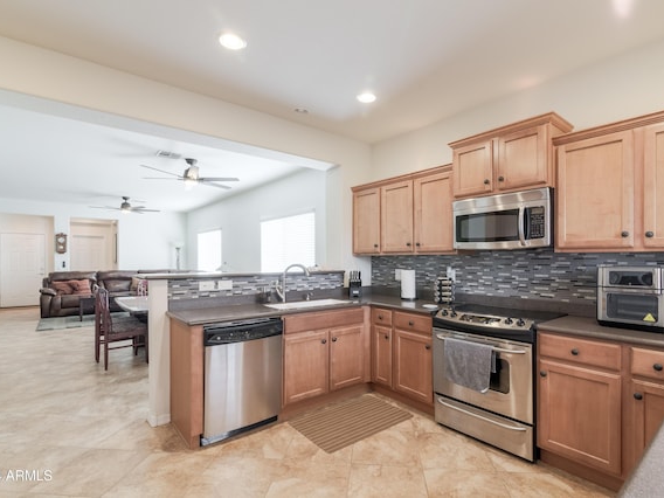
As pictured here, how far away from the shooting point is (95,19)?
2188 mm

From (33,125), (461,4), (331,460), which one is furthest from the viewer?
(33,125)

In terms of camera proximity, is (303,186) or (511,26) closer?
(511,26)

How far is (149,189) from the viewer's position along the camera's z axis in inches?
290

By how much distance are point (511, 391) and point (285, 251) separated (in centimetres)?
457

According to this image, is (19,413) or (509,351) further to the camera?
(19,413)

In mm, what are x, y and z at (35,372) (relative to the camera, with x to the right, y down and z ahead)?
(-3391, 1413, 4172)

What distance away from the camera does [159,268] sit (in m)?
10.6

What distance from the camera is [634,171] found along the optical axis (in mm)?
2110

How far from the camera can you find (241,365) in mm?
2635

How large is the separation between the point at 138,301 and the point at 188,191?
11.1ft

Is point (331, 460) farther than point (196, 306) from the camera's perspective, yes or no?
No

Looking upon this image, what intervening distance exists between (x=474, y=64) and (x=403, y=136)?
144 centimetres

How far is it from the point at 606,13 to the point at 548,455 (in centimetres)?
273

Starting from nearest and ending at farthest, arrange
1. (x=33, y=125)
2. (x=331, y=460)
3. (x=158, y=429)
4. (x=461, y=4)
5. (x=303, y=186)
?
(x=461, y=4)
(x=331, y=460)
(x=158, y=429)
(x=33, y=125)
(x=303, y=186)

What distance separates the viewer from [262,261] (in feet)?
22.9

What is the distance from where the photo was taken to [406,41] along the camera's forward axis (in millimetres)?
2346

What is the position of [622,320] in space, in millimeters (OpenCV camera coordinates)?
(1760, 435, 2084)

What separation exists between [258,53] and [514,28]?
1.70 meters

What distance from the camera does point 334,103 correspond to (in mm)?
3288

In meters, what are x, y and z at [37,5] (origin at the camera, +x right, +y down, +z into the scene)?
(-1.68, -1.40, 2.09)

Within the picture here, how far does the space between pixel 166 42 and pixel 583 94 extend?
9.94 ft

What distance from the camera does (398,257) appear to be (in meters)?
4.05
